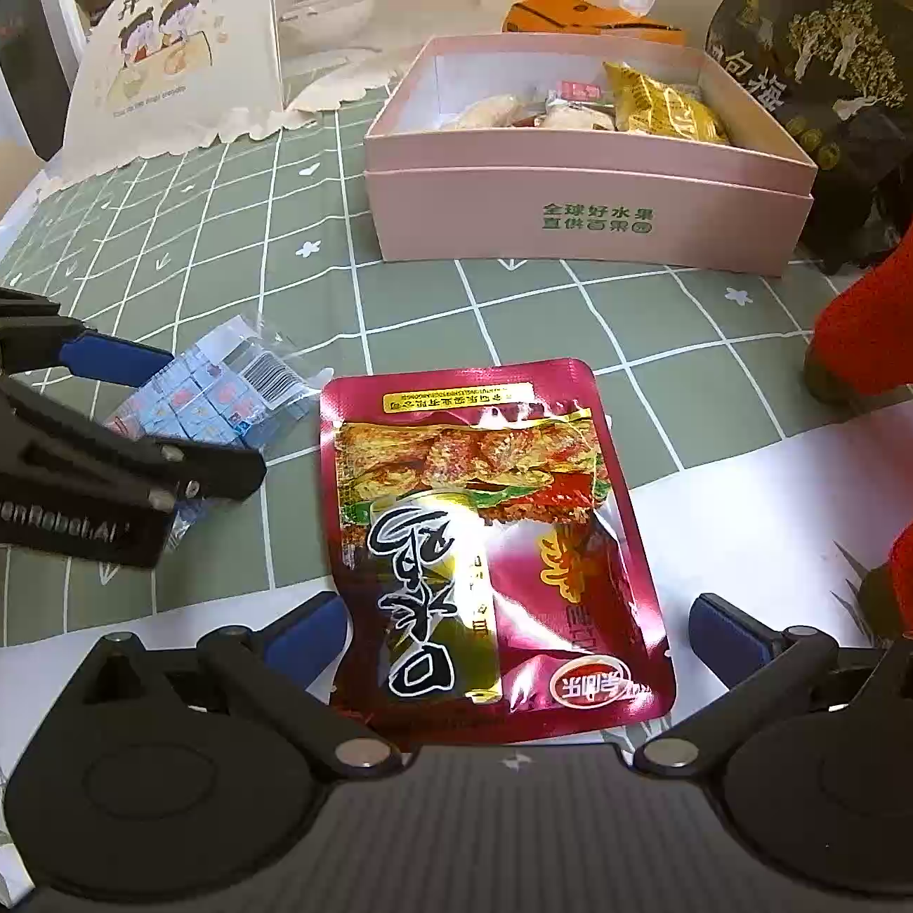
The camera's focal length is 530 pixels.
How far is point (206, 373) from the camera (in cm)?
17.7
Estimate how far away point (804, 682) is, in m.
0.069
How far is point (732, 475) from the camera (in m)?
0.173
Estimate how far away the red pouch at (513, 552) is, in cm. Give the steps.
Physical size ~ 9.3 cm
Endpoints: (330, 568), (642, 542)
Size in the image = sqrt((642 - 330)**2 + (568 - 542)**2) = 313 px
Depth = focal length * physical size / size in the image = 530 * 9.3 / 313 = 15.7 cm
